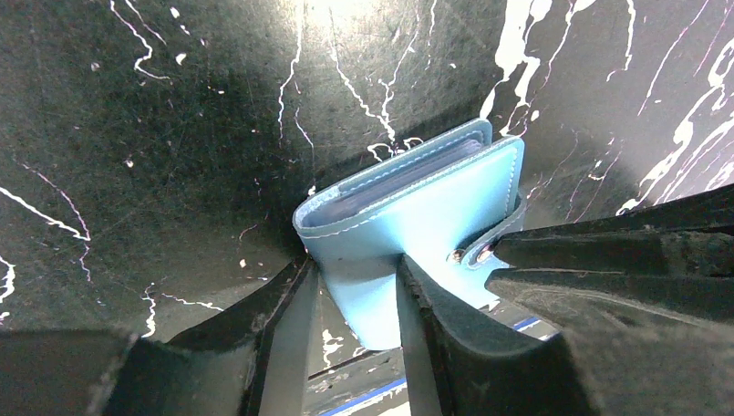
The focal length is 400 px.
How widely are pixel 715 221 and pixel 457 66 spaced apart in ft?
0.282

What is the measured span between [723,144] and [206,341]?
327 millimetres

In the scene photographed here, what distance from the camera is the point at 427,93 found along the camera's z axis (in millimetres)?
120

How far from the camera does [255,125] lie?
102 millimetres

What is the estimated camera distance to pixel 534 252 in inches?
5.90

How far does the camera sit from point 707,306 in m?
0.102

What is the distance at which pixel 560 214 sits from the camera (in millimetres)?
221

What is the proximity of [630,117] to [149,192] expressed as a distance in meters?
0.199

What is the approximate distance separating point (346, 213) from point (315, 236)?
0.040 feet

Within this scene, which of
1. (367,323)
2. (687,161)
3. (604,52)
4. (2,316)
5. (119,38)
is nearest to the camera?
(119,38)

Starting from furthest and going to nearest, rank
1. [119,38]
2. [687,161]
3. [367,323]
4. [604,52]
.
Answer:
[687,161] > [367,323] > [604,52] > [119,38]

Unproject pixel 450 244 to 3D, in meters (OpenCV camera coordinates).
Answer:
(0.032, 0.014, 0.150)

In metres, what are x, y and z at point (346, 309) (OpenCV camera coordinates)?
(-0.008, 0.041, 0.159)

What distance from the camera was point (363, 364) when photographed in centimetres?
25.0

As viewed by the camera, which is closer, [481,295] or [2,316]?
[2,316]

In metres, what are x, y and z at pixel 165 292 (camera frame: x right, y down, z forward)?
(-0.066, 0.028, 0.128)

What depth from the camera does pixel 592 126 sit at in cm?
17.3

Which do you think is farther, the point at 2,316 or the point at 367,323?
the point at 367,323

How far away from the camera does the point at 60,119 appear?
81 mm

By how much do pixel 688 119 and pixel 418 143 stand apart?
17.3 cm

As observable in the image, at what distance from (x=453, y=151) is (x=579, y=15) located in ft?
0.190

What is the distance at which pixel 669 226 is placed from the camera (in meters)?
0.120
